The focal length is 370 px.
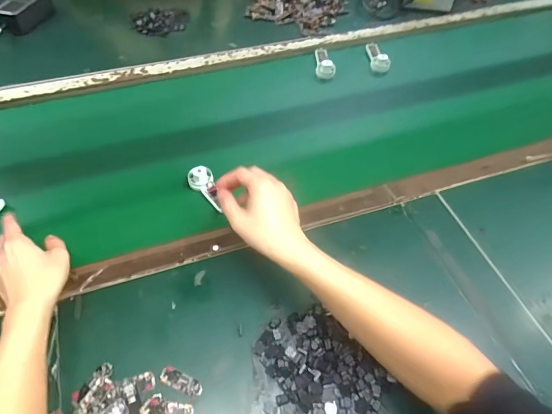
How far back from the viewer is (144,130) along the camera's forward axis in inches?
29.11

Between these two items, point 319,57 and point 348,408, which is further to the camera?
point 319,57

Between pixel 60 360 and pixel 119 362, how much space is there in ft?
0.226

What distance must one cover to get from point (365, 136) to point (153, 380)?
1.810 ft

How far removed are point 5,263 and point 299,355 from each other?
0.349m

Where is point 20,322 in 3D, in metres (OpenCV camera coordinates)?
(-0.252, 0.114, 0.347)

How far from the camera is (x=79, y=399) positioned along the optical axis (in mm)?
392

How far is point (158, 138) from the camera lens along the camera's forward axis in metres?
0.753

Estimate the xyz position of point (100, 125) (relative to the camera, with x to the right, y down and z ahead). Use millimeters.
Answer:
(-345, -159, 699)

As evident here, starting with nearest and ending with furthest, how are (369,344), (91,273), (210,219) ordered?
1. (369,344)
2. (91,273)
3. (210,219)

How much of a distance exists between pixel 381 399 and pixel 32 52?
36.99 inches

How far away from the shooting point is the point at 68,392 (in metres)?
0.399

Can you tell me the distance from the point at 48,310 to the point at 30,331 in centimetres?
2.8

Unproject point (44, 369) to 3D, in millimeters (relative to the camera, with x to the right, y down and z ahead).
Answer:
(-224, 158, 342)

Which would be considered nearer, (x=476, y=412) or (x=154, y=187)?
(x=476, y=412)

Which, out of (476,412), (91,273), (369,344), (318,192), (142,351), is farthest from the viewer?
(318,192)

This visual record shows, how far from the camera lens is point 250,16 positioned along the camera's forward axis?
894 mm

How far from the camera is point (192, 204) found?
0.550m

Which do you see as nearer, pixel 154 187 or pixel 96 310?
pixel 96 310

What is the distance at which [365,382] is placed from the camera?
429mm

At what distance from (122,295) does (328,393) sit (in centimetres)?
27.9

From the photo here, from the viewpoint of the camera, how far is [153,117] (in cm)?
74.2

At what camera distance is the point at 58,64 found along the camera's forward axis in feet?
2.558
